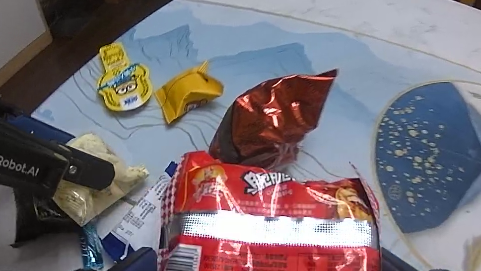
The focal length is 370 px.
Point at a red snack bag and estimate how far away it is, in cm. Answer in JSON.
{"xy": [270, 263], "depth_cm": 11.5}
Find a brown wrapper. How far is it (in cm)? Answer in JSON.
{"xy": [262, 129], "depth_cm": 21.8}
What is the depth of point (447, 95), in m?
0.330
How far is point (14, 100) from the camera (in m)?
1.460
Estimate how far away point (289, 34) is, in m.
0.392
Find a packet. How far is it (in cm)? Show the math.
Position in the image: (193, 88)
Edges: (160, 106), (213, 77)
Apparent size = sqrt((213 - 160)^2 + (106 - 77)^2) = 60 px
Physical size: about 5.3 cm
Distance = focal length * physical size / apparent size = 370 * 5.3 / 60 = 32.7 cm
